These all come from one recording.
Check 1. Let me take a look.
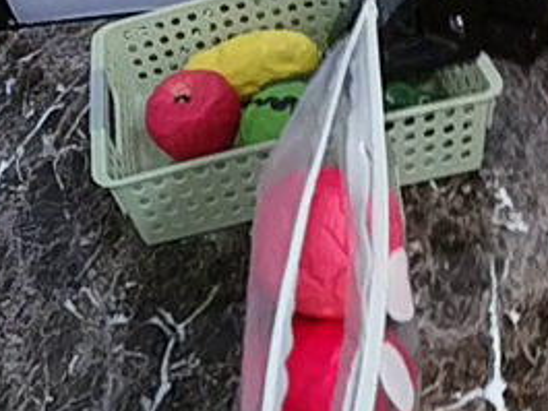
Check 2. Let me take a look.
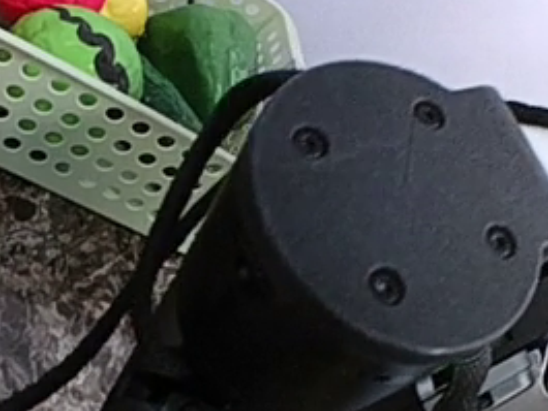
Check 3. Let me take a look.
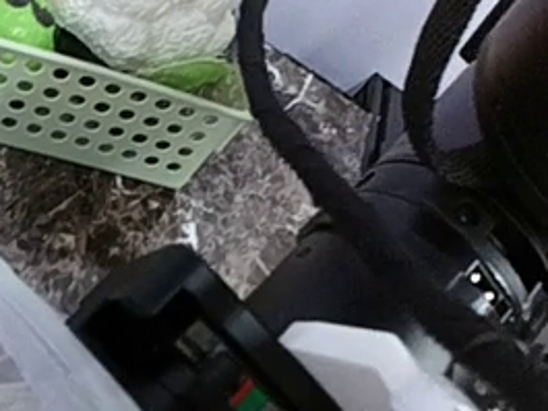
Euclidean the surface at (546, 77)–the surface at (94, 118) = 306 millimetres.
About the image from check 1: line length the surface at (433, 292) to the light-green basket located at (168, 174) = 196 millimetres.
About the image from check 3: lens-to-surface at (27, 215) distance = 377 millimetres.
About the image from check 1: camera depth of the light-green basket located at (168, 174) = 475 millimetres.
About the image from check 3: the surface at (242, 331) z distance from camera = 111 millimetres.
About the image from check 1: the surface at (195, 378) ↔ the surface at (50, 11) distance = 624 millimetres.
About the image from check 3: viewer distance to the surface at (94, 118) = 386 millimetres.
